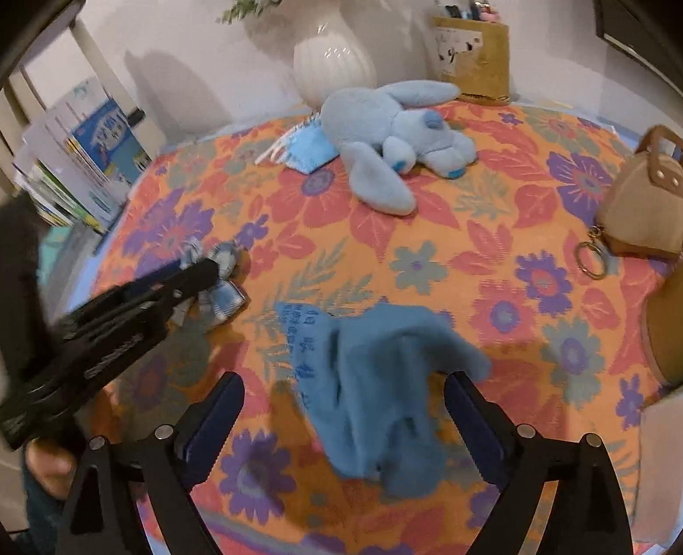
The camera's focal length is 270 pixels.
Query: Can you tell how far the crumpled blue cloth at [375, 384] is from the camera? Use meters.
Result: ~0.101 m.
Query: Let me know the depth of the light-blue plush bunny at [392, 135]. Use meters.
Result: ~0.188 m.
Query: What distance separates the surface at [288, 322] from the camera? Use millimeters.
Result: ~136 mm.
